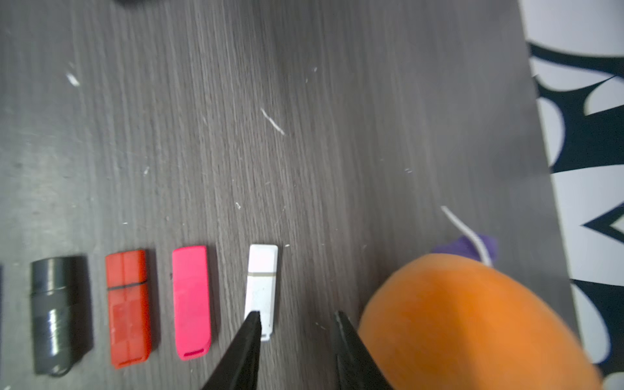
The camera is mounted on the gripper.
Prompt: Is the robot's tool lined up with the white usb drive at <263, 253>, allowing 12 mm of error?
Response: no

Prompt: Quick check: fingertips to the red drive at <126, 268>, along the approach axis, how far?
Response: 25 mm

Prompt: do i go right to grab the red drive at <126, 268>?
Response: no

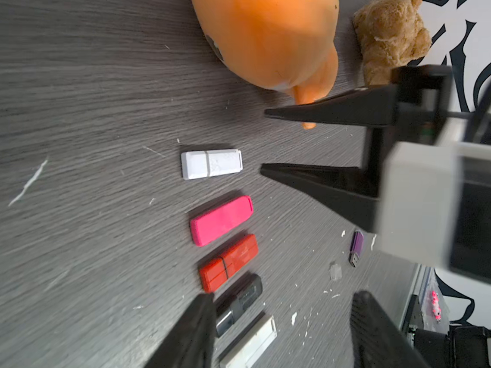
Prompt: Is the robot's tool lined up with the red drive at <234, 258>, allowing 50 mm of error?
Response: no

Prompt: Quick check: fingertips to the red drive at <234, 258>, along the approach axis, how far?
Response: 100 mm

